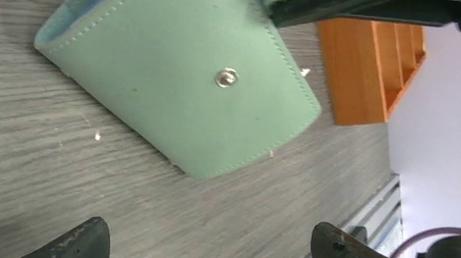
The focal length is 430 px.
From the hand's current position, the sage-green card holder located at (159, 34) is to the left.
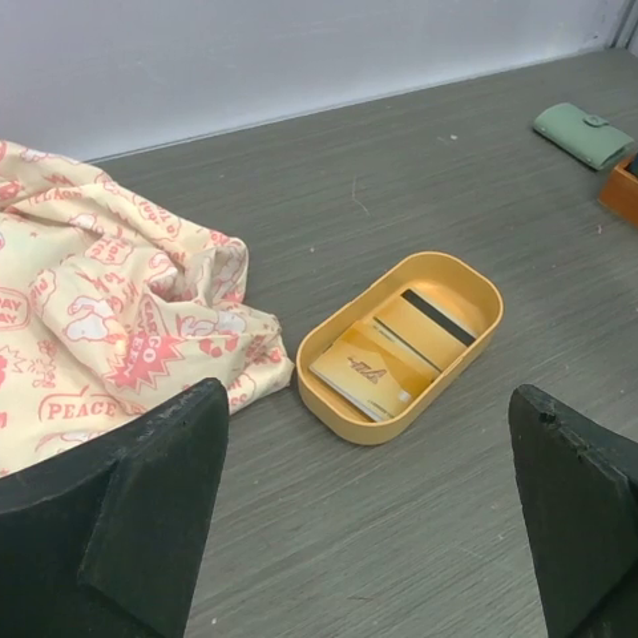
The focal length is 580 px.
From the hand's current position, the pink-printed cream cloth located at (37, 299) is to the left.
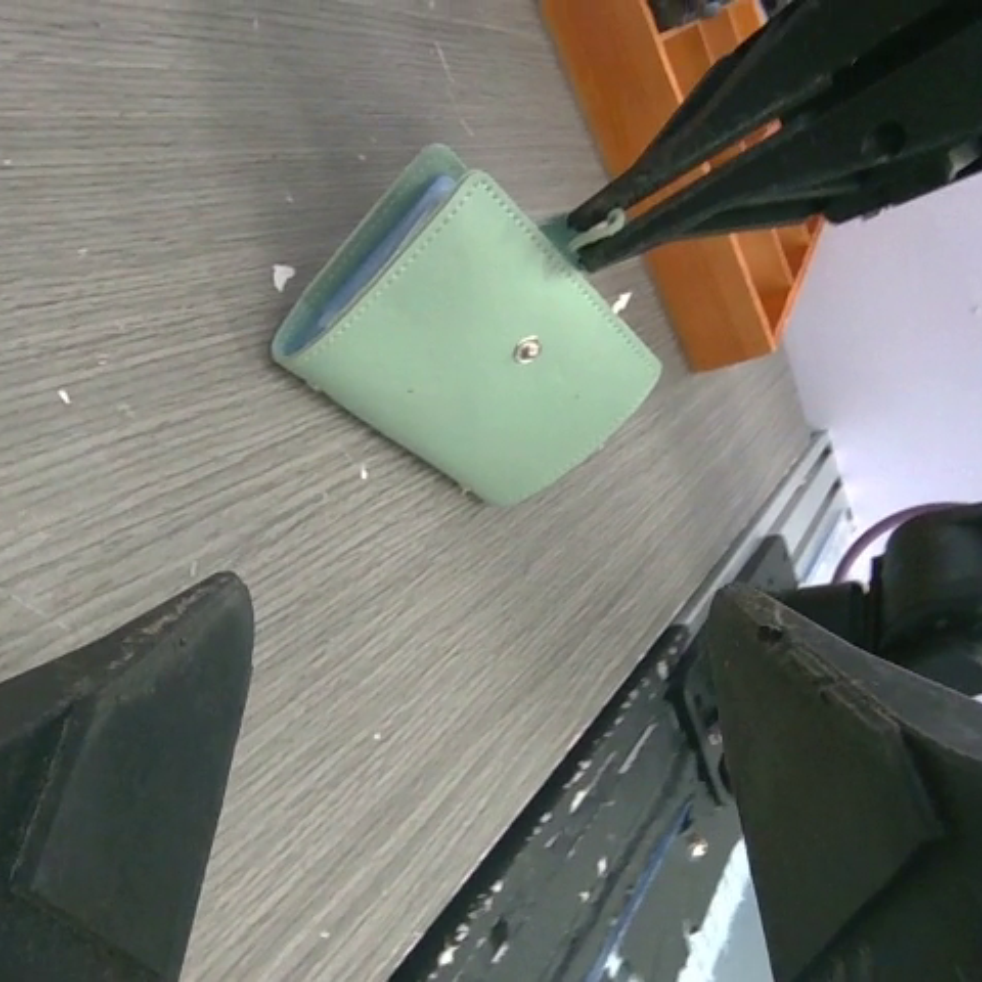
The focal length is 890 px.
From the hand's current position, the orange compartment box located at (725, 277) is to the right.
